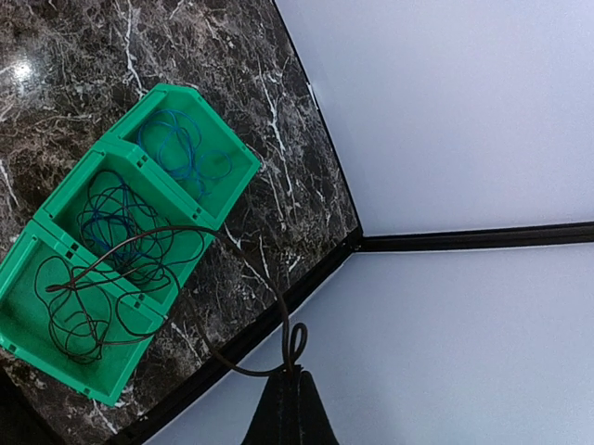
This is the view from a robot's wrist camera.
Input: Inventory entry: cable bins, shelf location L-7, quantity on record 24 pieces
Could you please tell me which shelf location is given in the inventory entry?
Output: L-7
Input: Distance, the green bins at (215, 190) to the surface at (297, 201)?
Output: 20.0 centimeters
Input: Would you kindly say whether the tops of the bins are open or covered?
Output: They are open
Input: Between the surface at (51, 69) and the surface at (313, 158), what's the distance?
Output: 49.7 centimeters
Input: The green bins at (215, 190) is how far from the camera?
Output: 43.4 centimeters
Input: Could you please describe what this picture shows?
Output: A dark gripper holds a loop of dark cable above three green bins containing thin blue and dark cables, on a dark marbled surface beside pale panels with black edging.
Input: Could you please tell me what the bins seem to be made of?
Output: Green plastic
